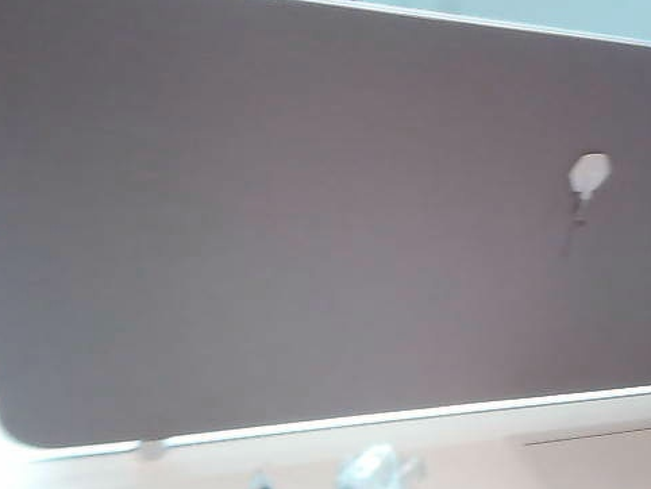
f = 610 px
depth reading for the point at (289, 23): 339 mm
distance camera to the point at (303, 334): 459 mm
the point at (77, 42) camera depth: 320 mm
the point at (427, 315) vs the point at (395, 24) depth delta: 127 mm
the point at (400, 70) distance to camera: 368 mm
